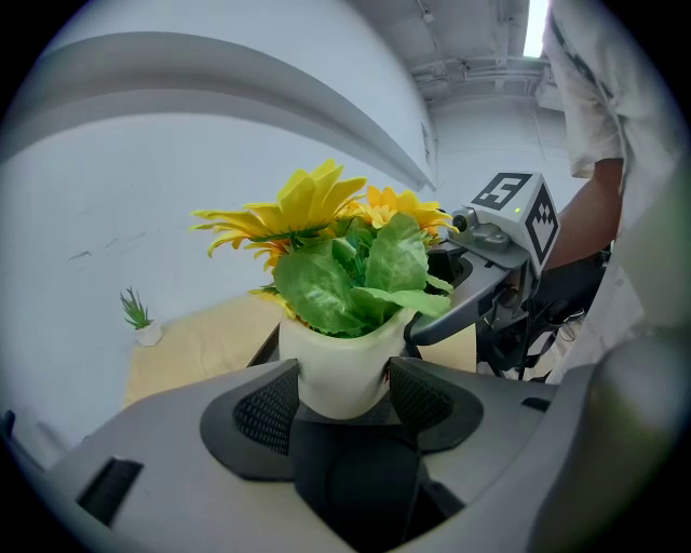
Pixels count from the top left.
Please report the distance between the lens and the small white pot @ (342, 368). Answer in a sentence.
From where the picture was taken, the small white pot @ (342, 368) is about 8.2 cm away.
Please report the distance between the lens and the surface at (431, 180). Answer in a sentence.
From where the picture was taken, the surface at (431, 180) is about 185.2 cm away.
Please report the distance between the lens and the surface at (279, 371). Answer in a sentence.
From where the picture was taken, the surface at (279, 371) is about 7.3 cm away.
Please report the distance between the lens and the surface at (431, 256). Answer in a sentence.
From where the picture was taken, the surface at (431, 256) is about 16.9 cm away.
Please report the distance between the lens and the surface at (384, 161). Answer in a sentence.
From where the picture was taken, the surface at (384, 161) is about 108.9 cm away.
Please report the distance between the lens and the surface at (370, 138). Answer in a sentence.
From where the picture was taken, the surface at (370, 138) is about 82.4 cm away.
